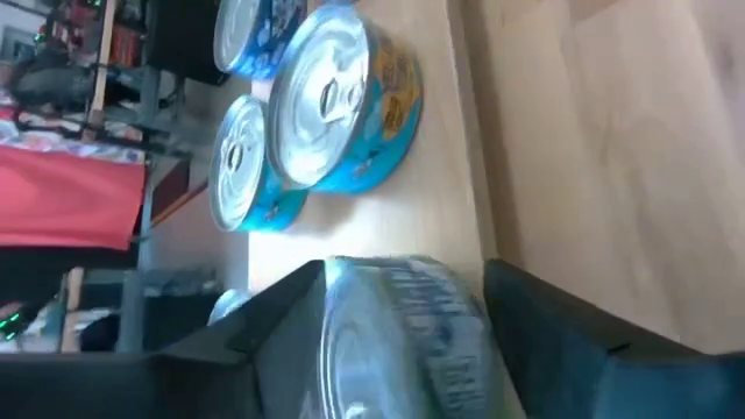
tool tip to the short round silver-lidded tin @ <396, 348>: 2.0 centimeters
